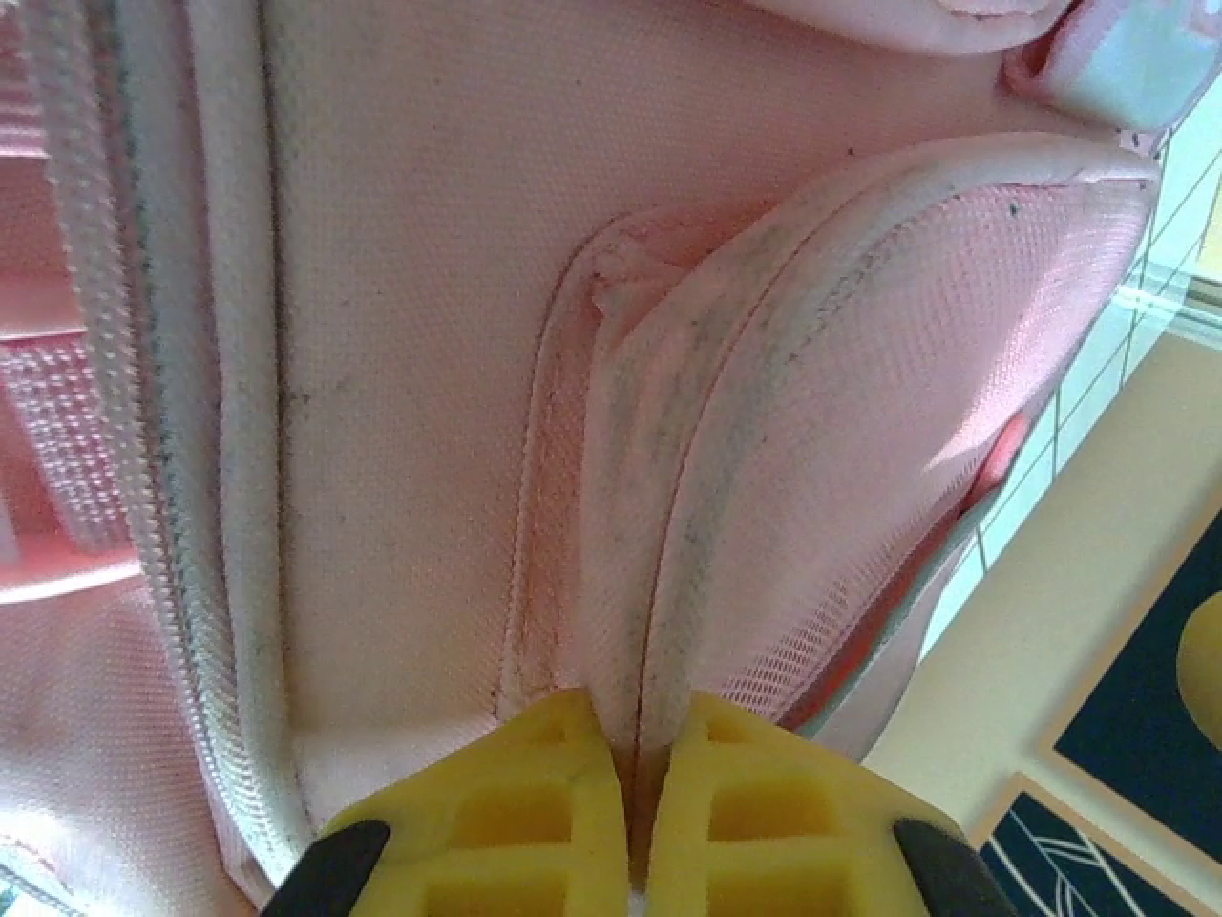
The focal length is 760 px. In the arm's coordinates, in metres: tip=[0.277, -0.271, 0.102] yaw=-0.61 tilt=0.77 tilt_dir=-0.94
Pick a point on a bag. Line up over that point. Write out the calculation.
Bag: pixel (537, 348)
Spot straight below the gripper: (467, 589)
Error right in the image ≈ 0.014 m
Error up in the image ≈ 0.036 m
Image right, in the arm's axes = (cos(yaw), sin(yaw)) = (cos(-0.61), sin(-0.61)) = (0.820, -0.573)
Image up, in the arm's axes = (-sin(yaw), cos(yaw)) = (0.573, 0.820)
Move = error right × image right + error up × image up = 0.014 × (0.820, -0.573) + 0.036 × (0.573, 0.820) = (0.032, 0.021) m
Goal = tip + move = (0.277, -0.271) + (0.032, 0.021) = (0.309, -0.250) m
Length of the move = √(0.032² + 0.021²) = 0.038 m
Lined up before the move (within 0.02 m)? 0.038 ≥ 0.02, so no
